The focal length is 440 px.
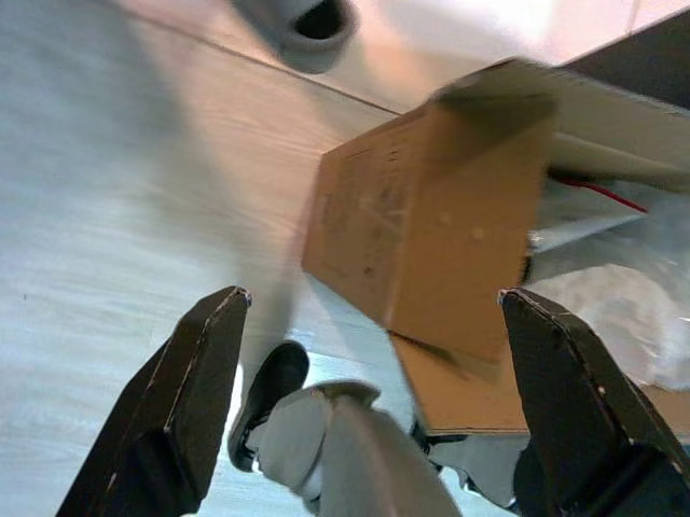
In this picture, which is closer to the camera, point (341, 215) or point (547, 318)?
point (547, 318)

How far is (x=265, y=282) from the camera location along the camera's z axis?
23.37 inches

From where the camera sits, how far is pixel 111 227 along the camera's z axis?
0.54 meters

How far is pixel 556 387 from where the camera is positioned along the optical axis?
0.283 ft

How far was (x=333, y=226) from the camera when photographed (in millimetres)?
500

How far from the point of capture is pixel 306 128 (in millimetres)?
602

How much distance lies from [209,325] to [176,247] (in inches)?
20.25

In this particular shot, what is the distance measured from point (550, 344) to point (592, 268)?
1.152 feet

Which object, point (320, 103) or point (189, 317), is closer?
point (189, 317)

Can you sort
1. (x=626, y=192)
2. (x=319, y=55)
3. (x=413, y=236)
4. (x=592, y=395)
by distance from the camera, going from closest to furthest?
(x=592, y=395) → (x=413, y=236) → (x=626, y=192) → (x=319, y=55)

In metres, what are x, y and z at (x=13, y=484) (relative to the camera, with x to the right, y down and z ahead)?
(-0.411, 0.280, 0.534)

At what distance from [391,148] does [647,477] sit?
1.073 feet

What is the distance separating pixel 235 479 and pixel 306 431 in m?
0.37

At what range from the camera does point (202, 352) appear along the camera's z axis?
8.1cm

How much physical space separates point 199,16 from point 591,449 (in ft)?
2.03

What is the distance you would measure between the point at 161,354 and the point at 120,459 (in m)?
0.02

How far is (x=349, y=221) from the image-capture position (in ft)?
1.46

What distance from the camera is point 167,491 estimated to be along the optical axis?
7.3 cm

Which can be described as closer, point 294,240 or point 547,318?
point 547,318

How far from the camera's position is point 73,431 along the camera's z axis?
546 mm

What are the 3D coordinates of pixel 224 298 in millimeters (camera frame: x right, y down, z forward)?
(-29, 10, 101)

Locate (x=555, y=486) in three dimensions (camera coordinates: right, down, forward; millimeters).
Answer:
(39, 43, 82)

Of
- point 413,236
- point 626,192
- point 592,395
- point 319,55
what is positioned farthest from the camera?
point 319,55
